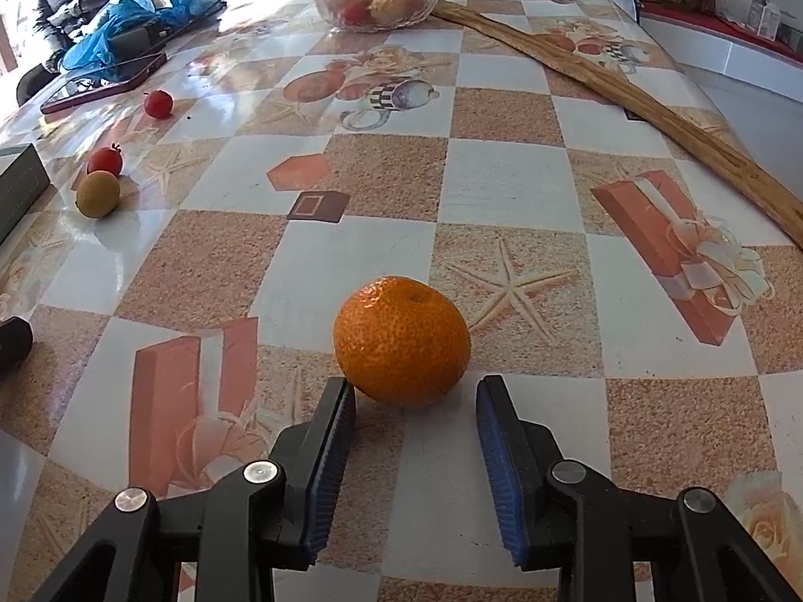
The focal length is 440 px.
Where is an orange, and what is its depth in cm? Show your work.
Pixel: (400, 337)
Edge pixels: (342, 307), (460, 377)
Apparent size = √((460 − 342)² + (377 − 307)²) = 137 px
Real size ≈ 3.5 cm
Distance = focal length × real size ÷ apparent size = 440 × 3.5 ÷ 137 = 11.2 cm
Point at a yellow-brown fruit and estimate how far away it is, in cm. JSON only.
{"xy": [98, 192], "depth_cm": 18.4}
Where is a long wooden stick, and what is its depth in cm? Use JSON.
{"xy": [732, 166], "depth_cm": 18.2}
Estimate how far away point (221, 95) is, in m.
0.280
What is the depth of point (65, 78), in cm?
39.8
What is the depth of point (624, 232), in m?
0.170
